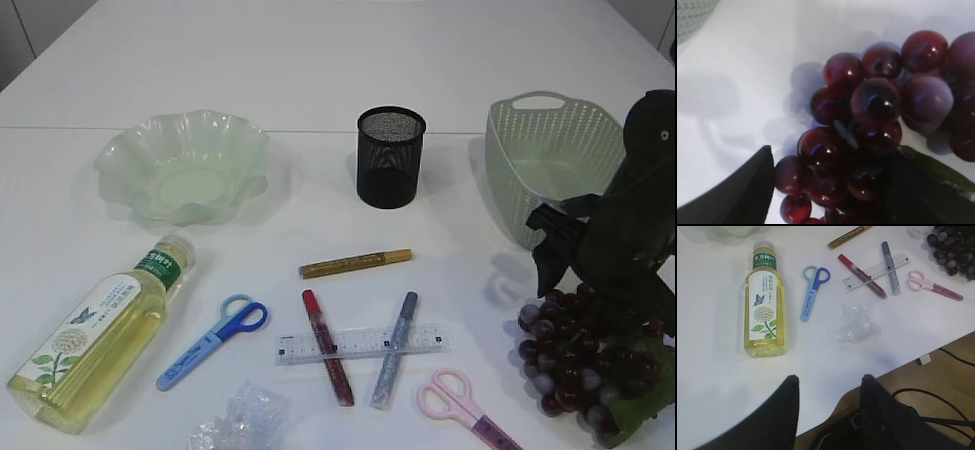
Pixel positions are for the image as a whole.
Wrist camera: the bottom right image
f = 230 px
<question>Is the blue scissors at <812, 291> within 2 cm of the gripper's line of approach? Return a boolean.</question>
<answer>False</answer>
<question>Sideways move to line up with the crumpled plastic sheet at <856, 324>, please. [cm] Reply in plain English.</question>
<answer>About 5.2 cm right, I think.</answer>
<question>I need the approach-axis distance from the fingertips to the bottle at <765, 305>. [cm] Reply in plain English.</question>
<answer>23.7 cm forward.</answer>
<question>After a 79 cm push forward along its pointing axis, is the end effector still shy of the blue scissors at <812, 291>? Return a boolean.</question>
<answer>False</answer>
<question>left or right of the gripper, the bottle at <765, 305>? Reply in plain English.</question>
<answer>That's left.</answer>
